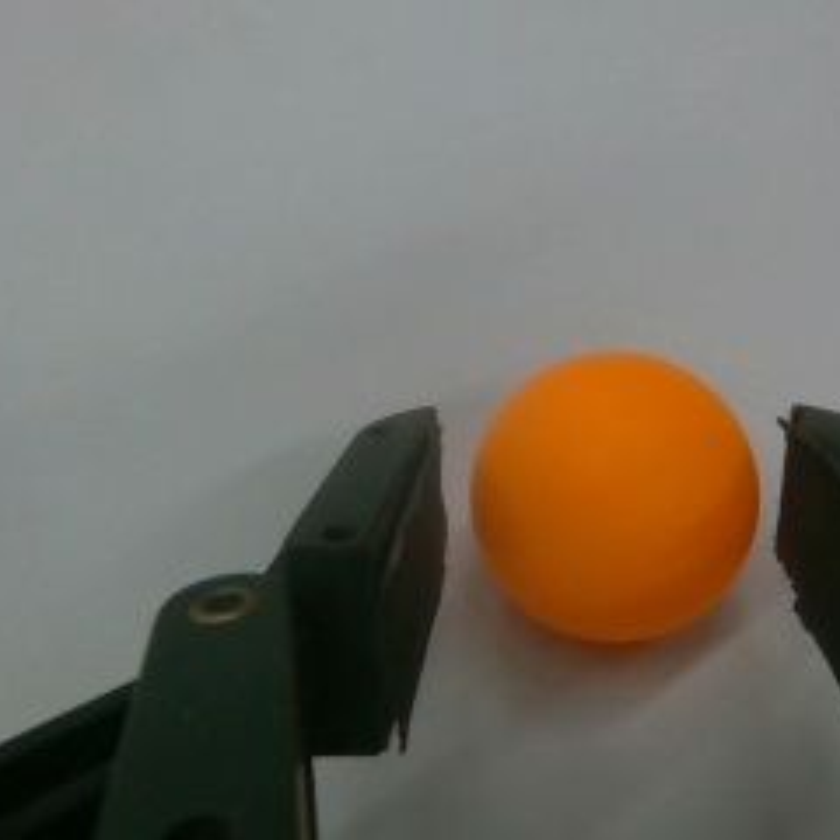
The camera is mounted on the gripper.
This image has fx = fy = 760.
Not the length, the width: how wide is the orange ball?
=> About 32 mm
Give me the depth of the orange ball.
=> About 92 mm
